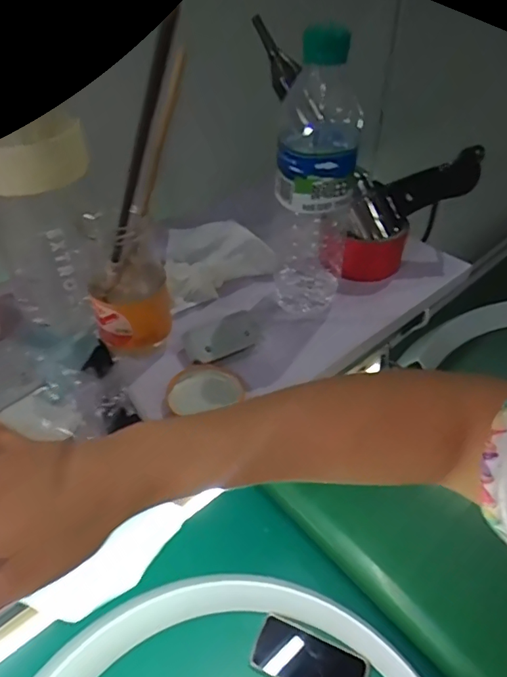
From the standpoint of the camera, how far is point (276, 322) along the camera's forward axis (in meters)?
0.455

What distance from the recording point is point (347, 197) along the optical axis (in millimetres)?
398

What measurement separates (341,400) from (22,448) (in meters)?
0.205

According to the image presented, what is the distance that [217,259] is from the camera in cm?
50.1

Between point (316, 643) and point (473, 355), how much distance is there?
856 mm

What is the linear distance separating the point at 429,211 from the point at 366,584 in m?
0.570

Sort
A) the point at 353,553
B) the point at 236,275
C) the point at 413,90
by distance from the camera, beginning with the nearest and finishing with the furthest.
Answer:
the point at 236,275 < the point at 413,90 < the point at 353,553

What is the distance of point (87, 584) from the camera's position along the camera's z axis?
0.300 m

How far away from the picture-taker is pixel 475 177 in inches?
18.34

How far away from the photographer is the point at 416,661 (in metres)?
0.741

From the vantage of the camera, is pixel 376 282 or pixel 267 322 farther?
pixel 376 282

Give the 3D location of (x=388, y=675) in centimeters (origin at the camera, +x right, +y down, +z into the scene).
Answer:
(19.3, 48.0, 72.9)

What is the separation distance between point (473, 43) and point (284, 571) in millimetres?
795

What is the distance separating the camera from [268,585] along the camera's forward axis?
2.583 ft

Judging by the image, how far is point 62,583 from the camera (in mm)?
294

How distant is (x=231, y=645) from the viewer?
29.48 inches

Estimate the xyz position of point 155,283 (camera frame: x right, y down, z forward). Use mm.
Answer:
(-76, -42, 393)

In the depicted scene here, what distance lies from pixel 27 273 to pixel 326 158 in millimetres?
252

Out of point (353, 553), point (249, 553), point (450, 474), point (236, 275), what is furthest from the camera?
point (249, 553)

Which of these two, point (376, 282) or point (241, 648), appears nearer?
point (376, 282)

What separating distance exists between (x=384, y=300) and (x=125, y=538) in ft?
1.018

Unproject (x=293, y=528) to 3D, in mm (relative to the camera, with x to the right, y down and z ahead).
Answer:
(67, 317, 853)

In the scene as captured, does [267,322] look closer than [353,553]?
Yes
